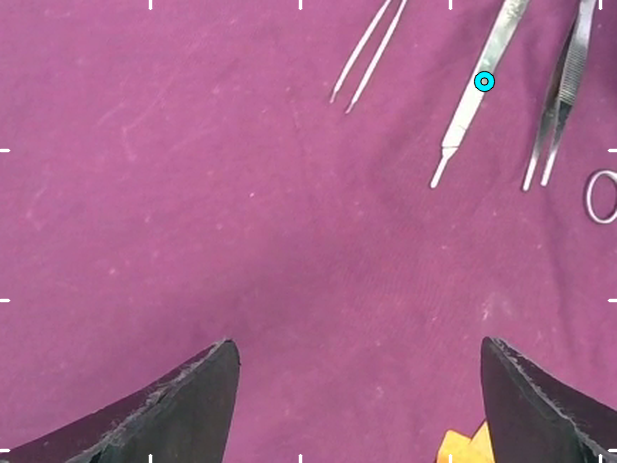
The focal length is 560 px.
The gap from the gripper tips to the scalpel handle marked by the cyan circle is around 17.9 cm.
